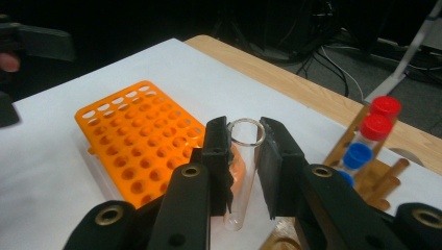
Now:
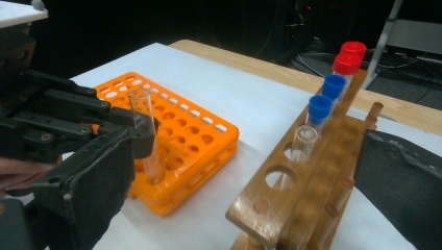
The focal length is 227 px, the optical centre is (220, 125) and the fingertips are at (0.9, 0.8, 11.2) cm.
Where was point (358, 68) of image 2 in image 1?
[387, 134]
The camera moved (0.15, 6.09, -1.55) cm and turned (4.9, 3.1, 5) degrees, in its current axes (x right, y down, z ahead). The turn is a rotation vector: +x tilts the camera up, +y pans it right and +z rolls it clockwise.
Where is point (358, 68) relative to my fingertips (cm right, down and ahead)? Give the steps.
Match in image 1: (387, 134)
Lens distortion: small
With the camera's turn undone = (387, 134) rotated by (-4.9, -3.1, -5) degrees = (370, 139)
Disparity in y = 139 - 68 = 71 px
Pixels from centre = 139 - 125 = 14 px
Depth = (focal length * move down - pixels from centre * move ahead) / disparity = (227 * 6.09 - 14 * (-1.55)) / 71 = (1382.43 - (-21.7)) / 71 = 1404.13 / 71 = 19.8 cm
Right of the camera = (x - centre x) * depth / focal length = (358 - 220) * 19.8 / 227 = 12.0 cm
Down from the camera = (y - centre y) * depth / focal length = (68 - 125) * 19.8 / 227 = -5.0 cm
From the fingertips = (right, down, depth) - fingertips = (12.0, -5.0, 19.8) - (0.9, 0.8, 11.2) = (11.1, -5.8, 8.6) cm
If I closed now, would that point be between the fingertips? no
